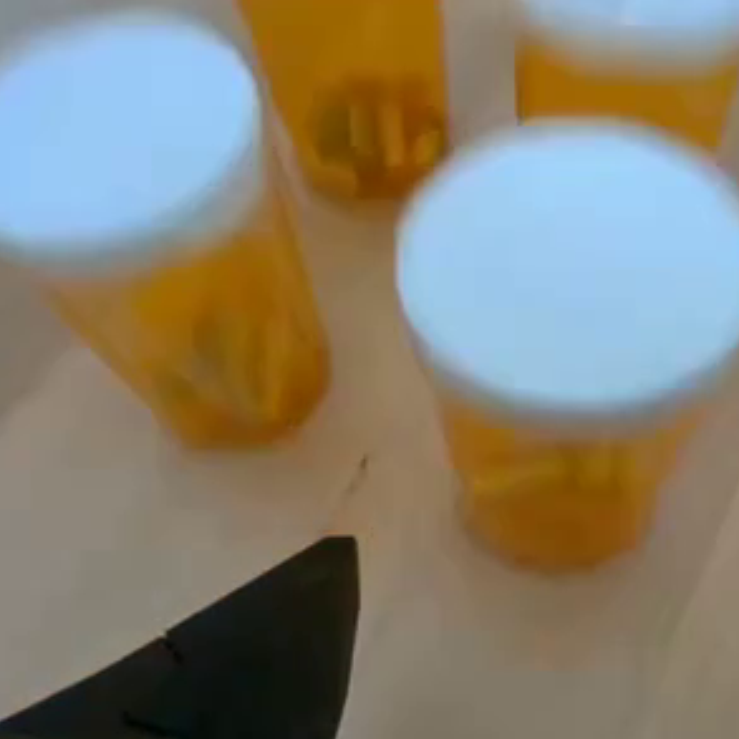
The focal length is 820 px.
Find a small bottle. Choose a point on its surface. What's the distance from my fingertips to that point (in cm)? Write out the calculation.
Where the fingertips would meet: at (557, 590), depth: about 11.0 cm
Small bottle: at (107, 172), depth: about 11.4 cm
Forward = object depth - fingertip depth = 11.4 - 11.0 = 0.4 cm
Right of the fingertips: about -6.3 cm
Down from the fingertips: about -5.8 cm
Straight-line distance = sqrt(forward^2 + right^2 + down^2) = sqrt(0.4^2 + (-6.3)^2 + (-5.8)^2) = 8.6 cm
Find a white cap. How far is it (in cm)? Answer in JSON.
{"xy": [578, 245], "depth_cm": 10.5}
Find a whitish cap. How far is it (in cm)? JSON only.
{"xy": [657, 26], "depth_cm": 13.0}
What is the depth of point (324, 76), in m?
0.16
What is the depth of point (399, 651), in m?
0.15
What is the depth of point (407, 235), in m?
0.11
